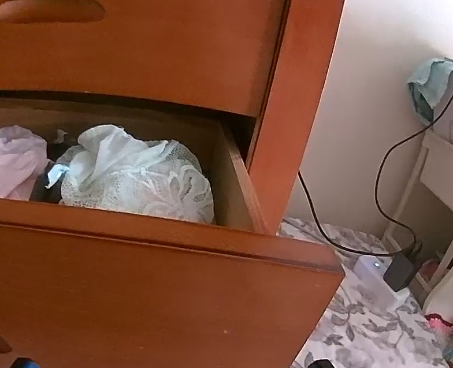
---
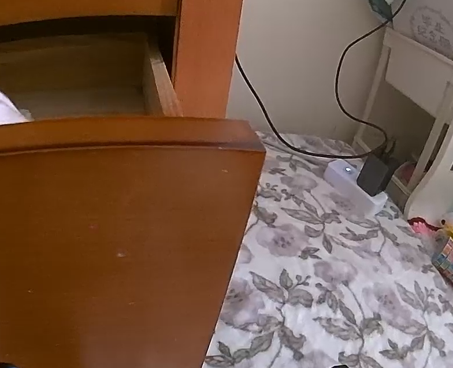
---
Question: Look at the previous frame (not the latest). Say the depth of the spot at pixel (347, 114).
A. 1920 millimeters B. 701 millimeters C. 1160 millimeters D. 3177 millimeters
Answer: B.

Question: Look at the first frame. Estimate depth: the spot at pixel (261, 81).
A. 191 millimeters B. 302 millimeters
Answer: B.

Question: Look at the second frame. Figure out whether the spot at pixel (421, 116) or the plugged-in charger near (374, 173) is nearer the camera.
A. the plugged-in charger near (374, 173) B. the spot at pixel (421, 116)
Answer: A.

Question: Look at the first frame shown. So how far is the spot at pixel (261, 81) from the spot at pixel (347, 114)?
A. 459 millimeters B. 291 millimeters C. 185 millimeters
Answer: A.

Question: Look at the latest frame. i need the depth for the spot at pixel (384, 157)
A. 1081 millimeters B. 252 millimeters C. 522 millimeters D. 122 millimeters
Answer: C.

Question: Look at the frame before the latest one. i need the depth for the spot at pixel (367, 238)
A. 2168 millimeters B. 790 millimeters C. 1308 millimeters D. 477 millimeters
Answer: B.

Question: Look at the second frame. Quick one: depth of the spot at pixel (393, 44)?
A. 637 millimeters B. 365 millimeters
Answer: A.

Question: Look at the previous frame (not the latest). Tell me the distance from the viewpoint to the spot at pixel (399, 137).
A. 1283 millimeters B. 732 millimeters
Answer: B.

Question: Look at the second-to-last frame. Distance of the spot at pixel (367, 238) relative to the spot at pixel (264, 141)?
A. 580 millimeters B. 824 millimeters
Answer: A.

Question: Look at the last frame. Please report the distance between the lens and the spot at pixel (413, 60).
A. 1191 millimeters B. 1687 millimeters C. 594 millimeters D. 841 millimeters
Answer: C.

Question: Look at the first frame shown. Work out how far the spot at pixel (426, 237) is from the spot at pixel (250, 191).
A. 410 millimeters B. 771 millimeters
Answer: B.

